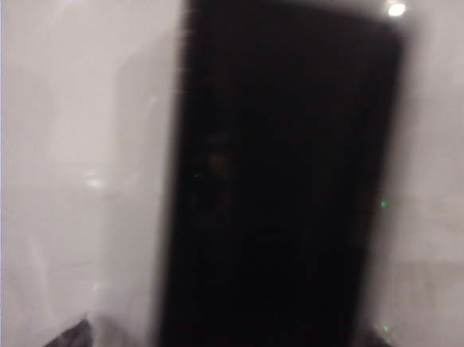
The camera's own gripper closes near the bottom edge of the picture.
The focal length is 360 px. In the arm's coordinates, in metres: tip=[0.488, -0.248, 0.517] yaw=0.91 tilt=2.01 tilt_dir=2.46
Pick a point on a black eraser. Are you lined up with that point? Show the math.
Black eraser: pixel (278, 198)
Going straight down, the gripper lands at: (226, 335)
Gap right in the image ≈ 0.015 m
Gap up in the image ≈ 0.008 m
Image right, in the arm's axes = (cos(yaw), sin(yaw)) = (cos(0.91), sin(0.91)) = (0.614, 0.790)
Image up, in the arm's axes = (-sin(yaw), cos(yaw)) = (-0.790, 0.614)
Move = gap right * image right + gap up * image up = 0.015 * (0.614, 0.790) + 0.008 * (-0.790, 0.614) = (0.003, 0.017) m
Target = tip + move = (0.488, -0.248) + (0.003, 0.017) = (0.491, -0.231) m
Length of the move = sqrt(0.003^2 + 0.017^2) = 0.017 m
Lined up (within 0.02 m)? 0.017 < 0.02, so yes
